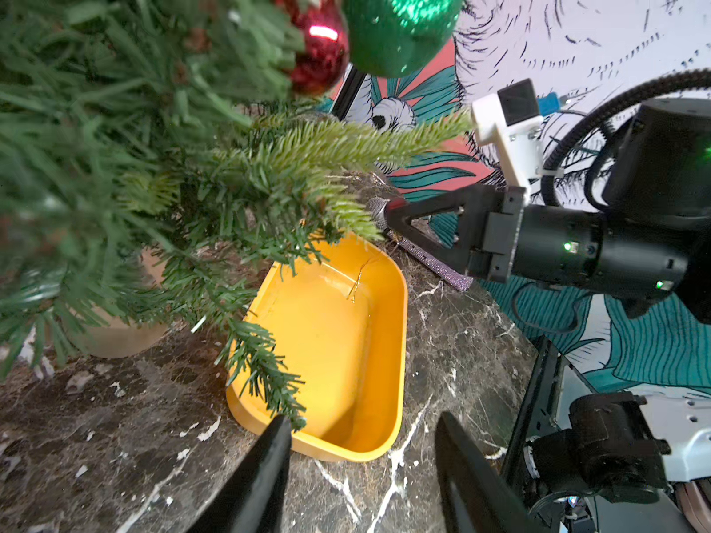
(1) Work out how far the surface at [445, 336] is from the camera's viewpoint.
Solution: The surface at [445, 336] sits 0.484 m from the camera.
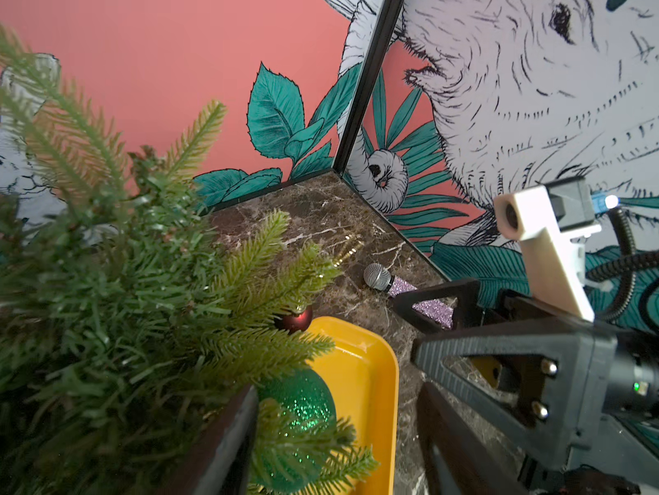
(2) Work out how far the surface at [577, 212] is from the camera's viewpoint.
Solution: The surface at [577, 212] sits 0.166 m from the camera.
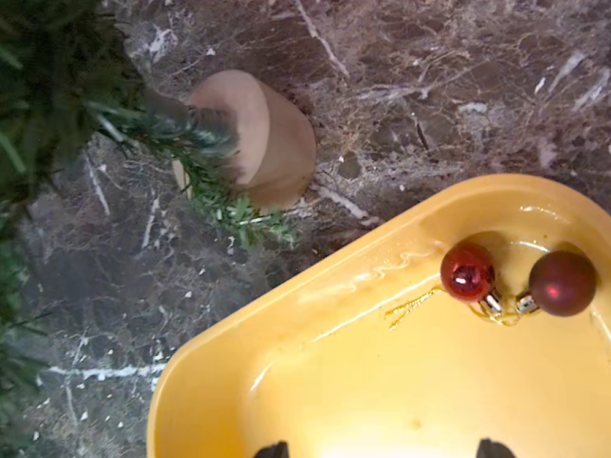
(3) Work out how far the surface at [412, 263] is from the camera's viewpoint.
Solution: The surface at [412, 263] sits 0.213 m from the camera.
